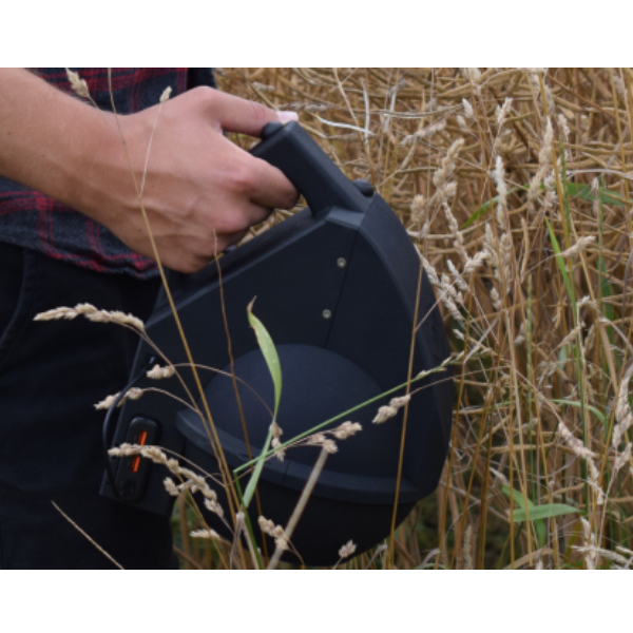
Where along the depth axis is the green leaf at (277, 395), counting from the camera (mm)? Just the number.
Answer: 675
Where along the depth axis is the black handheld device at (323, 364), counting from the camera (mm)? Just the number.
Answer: 776
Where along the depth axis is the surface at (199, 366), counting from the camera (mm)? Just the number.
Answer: 775
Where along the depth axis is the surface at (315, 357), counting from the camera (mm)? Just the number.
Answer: 778
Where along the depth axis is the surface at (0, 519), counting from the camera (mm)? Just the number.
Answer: 946
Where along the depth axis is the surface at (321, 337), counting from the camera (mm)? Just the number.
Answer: 779
